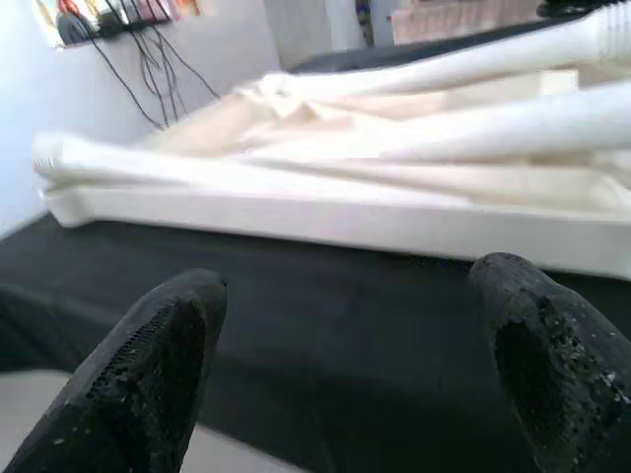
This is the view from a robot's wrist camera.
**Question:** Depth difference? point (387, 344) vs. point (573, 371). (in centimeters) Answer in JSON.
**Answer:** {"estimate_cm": 12.8}

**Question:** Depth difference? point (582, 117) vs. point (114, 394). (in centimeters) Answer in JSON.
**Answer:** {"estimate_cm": 16.0}

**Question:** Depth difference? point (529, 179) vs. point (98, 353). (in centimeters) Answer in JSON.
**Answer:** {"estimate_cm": 17.2}

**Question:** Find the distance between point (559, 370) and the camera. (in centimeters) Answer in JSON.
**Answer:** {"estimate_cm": 6.6}

